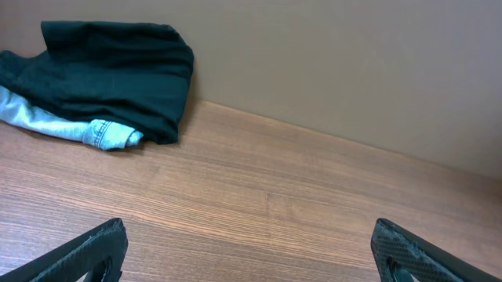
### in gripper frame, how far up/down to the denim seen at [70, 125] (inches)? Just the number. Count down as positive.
2.4

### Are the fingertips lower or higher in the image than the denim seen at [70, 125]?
lower

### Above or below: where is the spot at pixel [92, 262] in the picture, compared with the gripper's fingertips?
below

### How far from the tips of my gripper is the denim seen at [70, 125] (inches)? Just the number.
14.2

